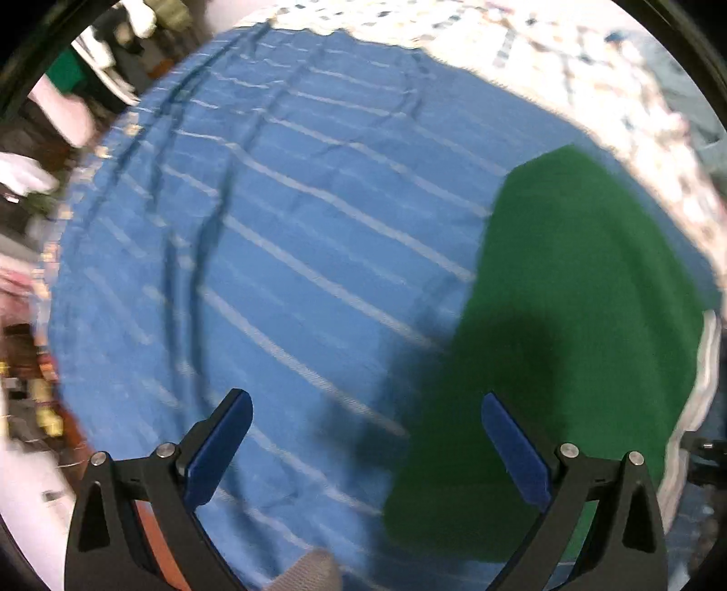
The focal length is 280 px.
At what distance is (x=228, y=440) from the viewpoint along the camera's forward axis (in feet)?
0.27

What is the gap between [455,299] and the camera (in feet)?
0.69

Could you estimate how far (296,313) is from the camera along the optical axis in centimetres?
21.7

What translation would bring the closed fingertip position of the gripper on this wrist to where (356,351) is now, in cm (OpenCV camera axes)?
(-0.8, -0.2, 7.6)

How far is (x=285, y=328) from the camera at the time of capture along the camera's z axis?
21.5cm

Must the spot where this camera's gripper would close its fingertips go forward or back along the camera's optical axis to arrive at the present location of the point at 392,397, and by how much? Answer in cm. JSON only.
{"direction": "forward", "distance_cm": 6.7}

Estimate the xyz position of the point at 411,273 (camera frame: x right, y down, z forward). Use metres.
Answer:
(0.035, -0.026, 0.217)

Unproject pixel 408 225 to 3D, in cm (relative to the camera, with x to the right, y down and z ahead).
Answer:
(3.5, -6.9, 22.7)

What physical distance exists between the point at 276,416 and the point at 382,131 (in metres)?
0.29

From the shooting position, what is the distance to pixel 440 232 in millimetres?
223

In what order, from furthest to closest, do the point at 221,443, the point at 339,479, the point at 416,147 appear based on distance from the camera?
the point at 416,147, the point at 339,479, the point at 221,443

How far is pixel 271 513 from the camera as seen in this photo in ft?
0.58

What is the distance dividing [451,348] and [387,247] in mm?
94

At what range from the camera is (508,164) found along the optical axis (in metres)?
0.24

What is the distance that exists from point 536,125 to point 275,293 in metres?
0.37

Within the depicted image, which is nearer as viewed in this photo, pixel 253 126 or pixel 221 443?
pixel 221 443

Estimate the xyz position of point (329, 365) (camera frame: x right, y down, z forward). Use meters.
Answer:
(-0.028, 0.044, 0.206)

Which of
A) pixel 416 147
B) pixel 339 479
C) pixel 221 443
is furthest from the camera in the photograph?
pixel 416 147

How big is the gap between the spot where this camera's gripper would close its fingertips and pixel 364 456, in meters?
0.10

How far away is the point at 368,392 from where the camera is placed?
0.20 meters

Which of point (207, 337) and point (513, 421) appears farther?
point (207, 337)

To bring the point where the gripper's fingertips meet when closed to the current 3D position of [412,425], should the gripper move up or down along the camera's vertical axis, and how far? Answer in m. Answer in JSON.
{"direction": "down", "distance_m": 0.052}

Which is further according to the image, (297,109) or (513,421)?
(297,109)

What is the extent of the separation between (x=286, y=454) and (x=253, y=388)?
59mm

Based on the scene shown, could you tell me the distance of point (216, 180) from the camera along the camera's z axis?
0.26 meters

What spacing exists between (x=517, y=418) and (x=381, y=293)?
149 mm

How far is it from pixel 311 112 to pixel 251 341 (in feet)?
0.88
